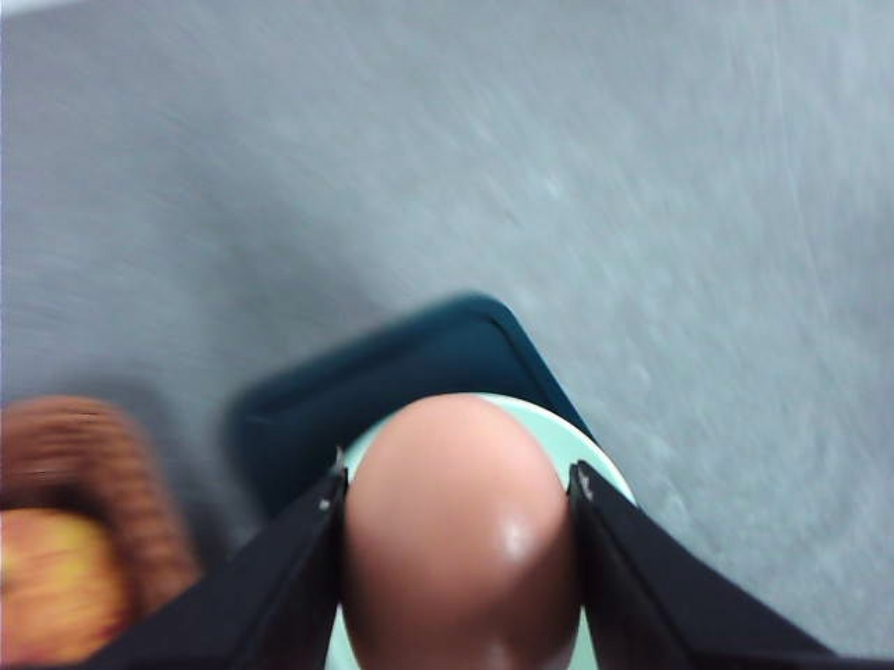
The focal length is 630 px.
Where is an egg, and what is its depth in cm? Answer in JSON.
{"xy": [461, 572], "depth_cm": 9.6}
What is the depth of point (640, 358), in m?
0.37
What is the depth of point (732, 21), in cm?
51.7
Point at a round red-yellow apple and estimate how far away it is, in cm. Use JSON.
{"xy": [63, 582], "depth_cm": 21.5}
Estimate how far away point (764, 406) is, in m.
0.37
